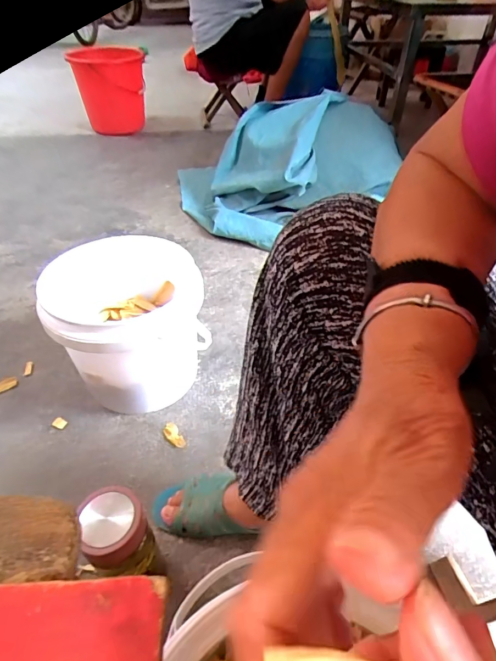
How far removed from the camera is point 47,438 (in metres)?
0.676

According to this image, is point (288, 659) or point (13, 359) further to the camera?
point (13, 359)

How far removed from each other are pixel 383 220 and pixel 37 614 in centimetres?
28.1

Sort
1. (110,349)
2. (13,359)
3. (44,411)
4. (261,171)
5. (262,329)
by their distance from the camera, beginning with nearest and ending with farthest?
1. (262,329)
2. (110,349)
3. (44,411)
4. (13,359)
5. (261,171)

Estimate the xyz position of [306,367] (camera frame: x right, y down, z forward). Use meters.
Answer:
(0.053, 0.033, 0.363)

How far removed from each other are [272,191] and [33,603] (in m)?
1.080

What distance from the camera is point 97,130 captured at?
1.754 meters

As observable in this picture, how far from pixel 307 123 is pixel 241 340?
0.716m

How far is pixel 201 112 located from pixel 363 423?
2.109 metres

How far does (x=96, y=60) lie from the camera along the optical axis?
1406mm

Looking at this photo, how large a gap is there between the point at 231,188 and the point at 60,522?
111.0cm

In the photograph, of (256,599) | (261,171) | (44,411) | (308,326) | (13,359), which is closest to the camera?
(256,599)

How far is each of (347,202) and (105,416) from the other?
0.575 m

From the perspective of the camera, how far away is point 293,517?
13.1 centimetres

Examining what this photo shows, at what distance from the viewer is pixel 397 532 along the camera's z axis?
105 millimetres

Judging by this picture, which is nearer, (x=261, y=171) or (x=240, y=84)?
(x=261, y=171)

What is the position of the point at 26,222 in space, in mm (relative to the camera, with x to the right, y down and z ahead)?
(-641, -313, 1166)

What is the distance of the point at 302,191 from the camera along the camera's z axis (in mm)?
1104

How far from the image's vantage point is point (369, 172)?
1.288 metres

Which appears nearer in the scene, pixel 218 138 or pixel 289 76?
pixel 218 138

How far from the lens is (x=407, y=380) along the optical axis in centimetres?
16.9

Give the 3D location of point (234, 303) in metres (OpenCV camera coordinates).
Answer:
(-0.032, -0.064, 0.946)

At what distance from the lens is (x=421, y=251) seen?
0.230m
